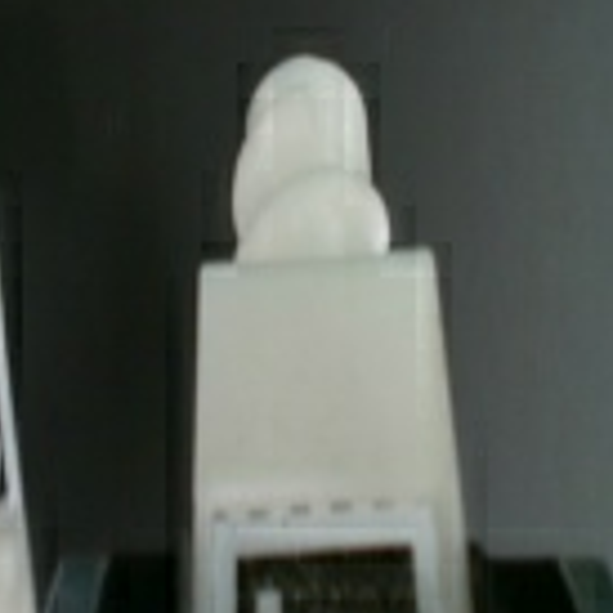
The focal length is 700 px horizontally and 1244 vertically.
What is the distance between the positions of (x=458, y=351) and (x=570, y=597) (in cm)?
9.2

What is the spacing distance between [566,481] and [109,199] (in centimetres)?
11.6

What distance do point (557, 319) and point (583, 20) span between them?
0.140ft

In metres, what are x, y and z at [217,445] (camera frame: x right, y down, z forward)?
(-0.011, 0.009, 0.083)

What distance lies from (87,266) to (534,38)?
11.4 centimetres

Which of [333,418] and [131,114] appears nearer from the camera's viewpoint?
[333,418]

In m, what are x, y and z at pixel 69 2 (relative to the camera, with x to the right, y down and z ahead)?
(-0.057, -0.041, 0.167)

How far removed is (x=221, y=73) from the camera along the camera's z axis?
169 millimetres

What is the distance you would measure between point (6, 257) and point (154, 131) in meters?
0.04

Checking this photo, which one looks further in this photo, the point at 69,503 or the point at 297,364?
the point at 69,503

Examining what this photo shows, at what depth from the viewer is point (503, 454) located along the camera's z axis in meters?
0.17

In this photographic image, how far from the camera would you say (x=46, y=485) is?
16.4cm

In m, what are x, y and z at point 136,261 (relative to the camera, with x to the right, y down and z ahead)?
(-0.040, -0.006, 0.167)

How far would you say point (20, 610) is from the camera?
0.506 ft

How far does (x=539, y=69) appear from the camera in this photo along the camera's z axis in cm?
17.6

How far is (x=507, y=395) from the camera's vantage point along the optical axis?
174mm

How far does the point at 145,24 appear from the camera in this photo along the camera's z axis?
168 millimetres

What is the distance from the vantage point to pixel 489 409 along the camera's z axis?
0.569 ft

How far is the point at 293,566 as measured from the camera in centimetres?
7.9

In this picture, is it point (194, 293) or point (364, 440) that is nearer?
point (364, 440)
